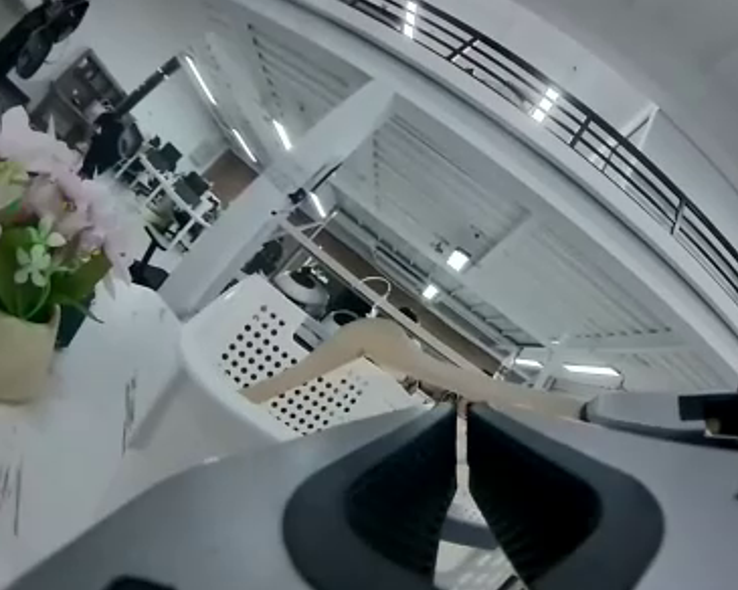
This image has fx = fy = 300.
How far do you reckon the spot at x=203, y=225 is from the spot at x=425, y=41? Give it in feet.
Roughly 12.9 ft.
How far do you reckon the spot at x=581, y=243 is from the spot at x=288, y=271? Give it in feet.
Roughly 6.9 ft.
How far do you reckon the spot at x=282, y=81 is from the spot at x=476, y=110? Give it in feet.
Roughly 8.7 ft.
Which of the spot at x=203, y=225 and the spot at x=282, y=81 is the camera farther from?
The spot at x=203, y=225.
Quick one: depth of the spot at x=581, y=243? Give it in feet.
Roughly 6.2 ft.
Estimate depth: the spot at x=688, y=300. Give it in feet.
Roughly 5.3 ft.
